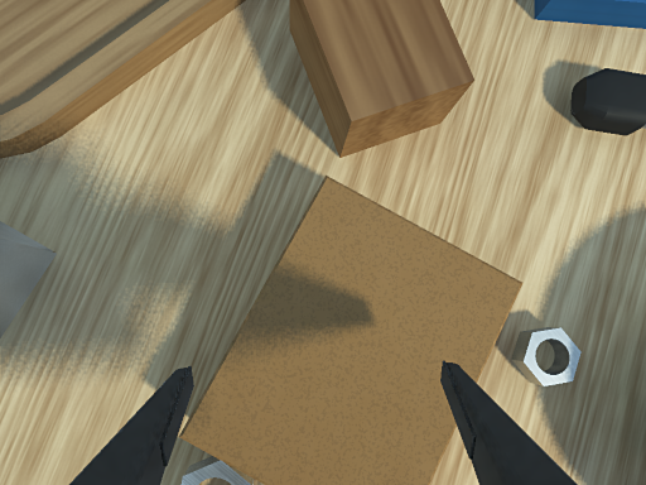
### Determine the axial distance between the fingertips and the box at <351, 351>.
The along-axis distance from the fingertips to the box at <351, 351> works out to 1.8 cm.

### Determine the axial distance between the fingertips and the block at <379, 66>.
The along-axis distance from the fingertips to the block at <379, 66> works out to 5.0 cm.

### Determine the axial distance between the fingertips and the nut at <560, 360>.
The along-axis distance from the fingertips to the nut at <560, 360> works out to 3.2 cm.

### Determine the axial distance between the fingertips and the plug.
The along-axis distance from the fingertips to the plug works out to 6.6 cm.

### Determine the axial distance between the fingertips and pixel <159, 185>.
The along-axis distance from the fingertips to pixel <159, 185> works out to 6.0 cm.

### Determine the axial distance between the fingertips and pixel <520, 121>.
The along-axis distance from the fingertips to pixel <520, 121> works out to 7.7 cm.

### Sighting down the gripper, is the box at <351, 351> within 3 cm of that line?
yes

